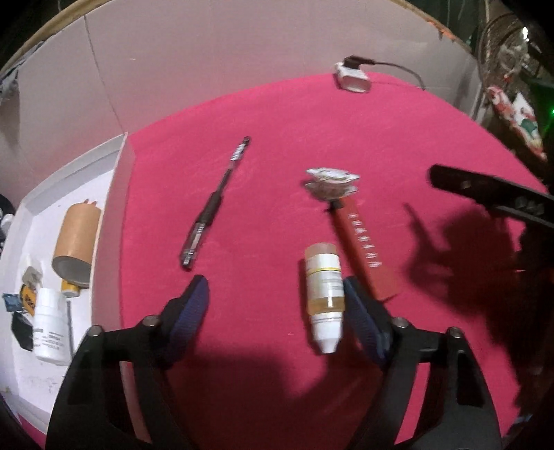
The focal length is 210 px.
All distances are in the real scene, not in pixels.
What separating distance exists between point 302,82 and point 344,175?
292 mm

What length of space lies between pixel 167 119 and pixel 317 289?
0.337 m

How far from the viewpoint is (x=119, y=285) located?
0.421 ft

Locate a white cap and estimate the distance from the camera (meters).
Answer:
[328,330], 0.092 meters

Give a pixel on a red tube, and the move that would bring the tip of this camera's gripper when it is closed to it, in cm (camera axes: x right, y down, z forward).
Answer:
(364, 249), offset (5.7, -2.1, -0.7)

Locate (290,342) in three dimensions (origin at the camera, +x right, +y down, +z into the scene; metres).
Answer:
(0.010, 0.065, 0.107)

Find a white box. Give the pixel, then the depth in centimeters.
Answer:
[114, 207], 14.7 centimeters

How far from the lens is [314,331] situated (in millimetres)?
97

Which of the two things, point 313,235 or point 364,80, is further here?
point 364,80

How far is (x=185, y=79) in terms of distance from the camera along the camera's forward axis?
0.263m

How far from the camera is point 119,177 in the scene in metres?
0.162

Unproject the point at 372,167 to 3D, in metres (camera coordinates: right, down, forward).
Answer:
(0.095, -0.057, 0.184)

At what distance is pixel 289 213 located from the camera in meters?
0.159

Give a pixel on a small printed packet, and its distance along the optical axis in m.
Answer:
(331, 183), 0.153 m

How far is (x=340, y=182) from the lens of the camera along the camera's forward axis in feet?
0.503

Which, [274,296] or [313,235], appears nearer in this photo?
[274,296]

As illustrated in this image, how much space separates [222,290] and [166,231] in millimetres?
71

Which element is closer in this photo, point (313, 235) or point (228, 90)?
point (313, 235)

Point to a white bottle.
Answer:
[50, 325]

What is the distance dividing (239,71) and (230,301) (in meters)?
0.364

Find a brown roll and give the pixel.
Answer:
(76, 239)

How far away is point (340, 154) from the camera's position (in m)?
0.197

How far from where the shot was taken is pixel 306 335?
0.357ft
